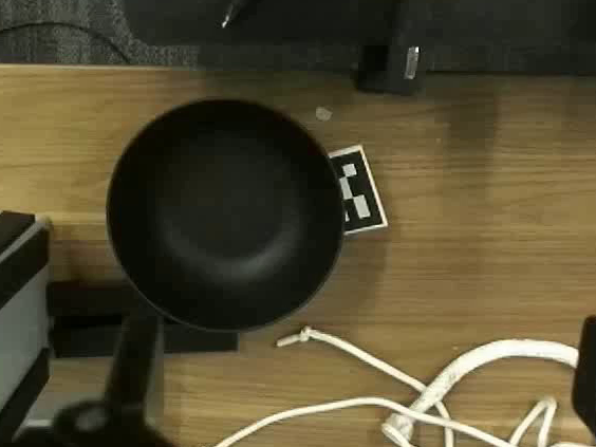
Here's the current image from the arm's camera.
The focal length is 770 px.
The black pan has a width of 17.4 cm.
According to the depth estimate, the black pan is 62.3 cm from the camera.
